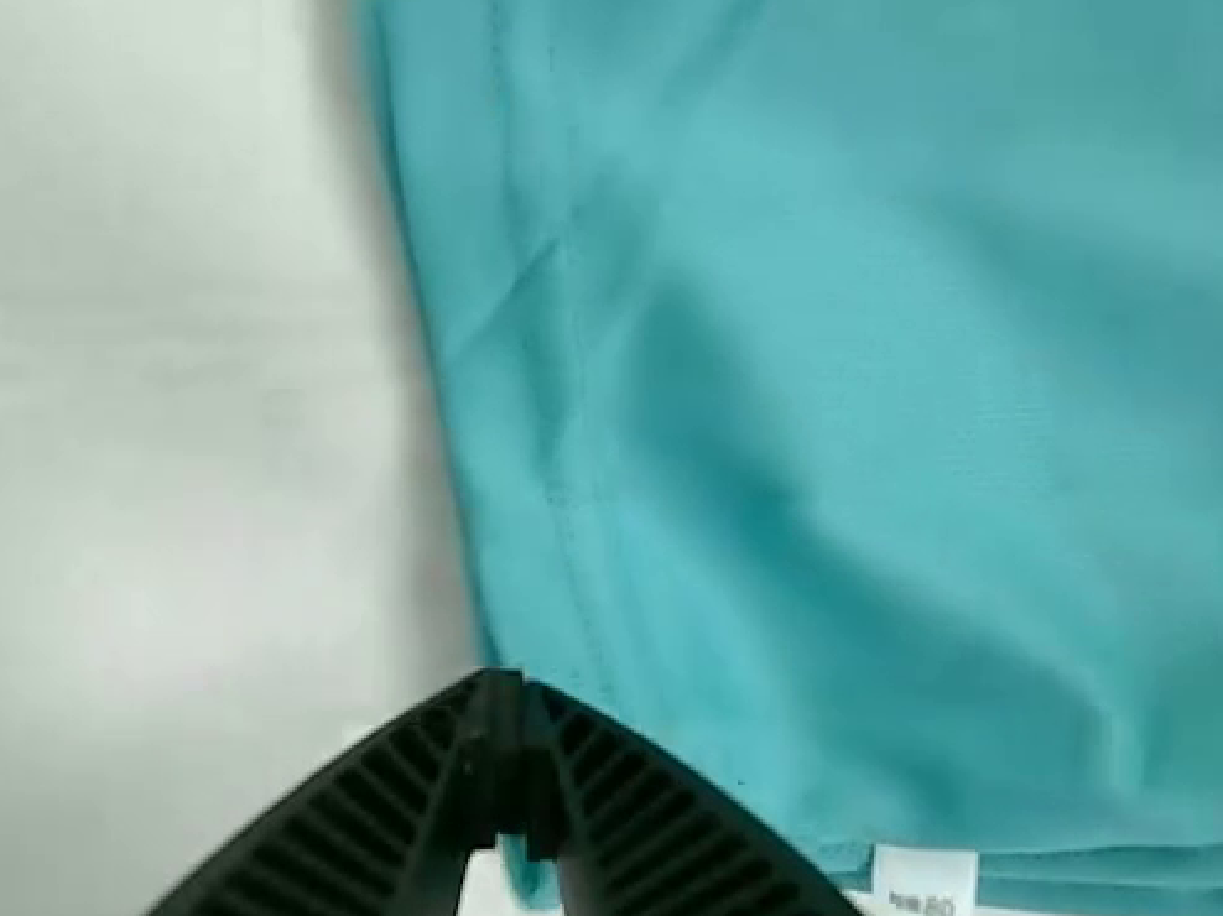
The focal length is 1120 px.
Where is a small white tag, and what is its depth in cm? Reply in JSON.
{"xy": [922, 899], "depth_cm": 17.5}
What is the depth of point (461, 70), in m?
0.143
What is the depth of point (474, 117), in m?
0.144
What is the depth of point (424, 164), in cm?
14.5
